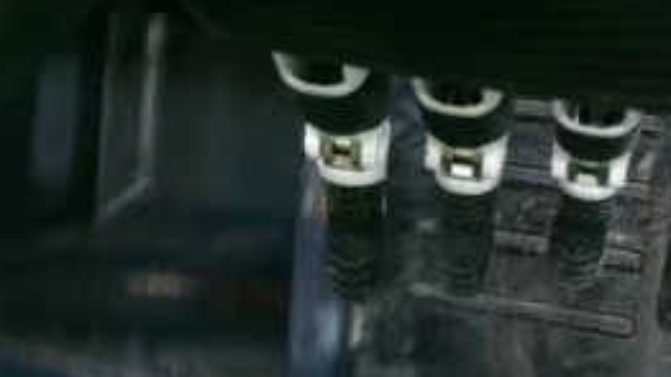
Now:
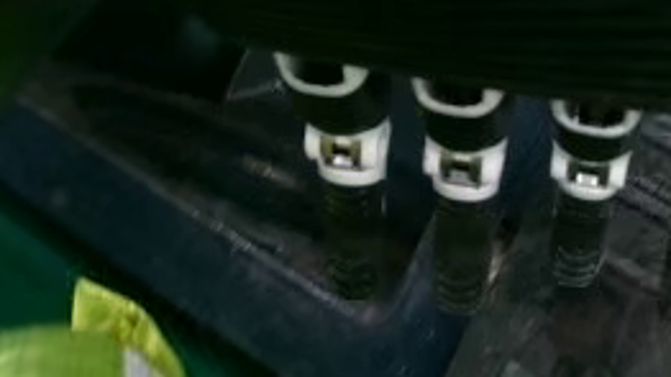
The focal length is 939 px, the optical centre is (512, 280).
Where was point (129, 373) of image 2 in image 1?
out of view
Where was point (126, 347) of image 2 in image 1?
out of view
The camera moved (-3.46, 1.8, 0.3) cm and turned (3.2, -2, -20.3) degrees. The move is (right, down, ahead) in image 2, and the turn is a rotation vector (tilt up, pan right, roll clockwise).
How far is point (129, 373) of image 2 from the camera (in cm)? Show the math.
Match in image 1: out of view, so can't triangulate
Depth ≈ 16.3 cm
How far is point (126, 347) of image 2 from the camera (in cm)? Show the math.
Match in image 1: out of view, so can't triangulate
Depth ≈ 17.4 cm
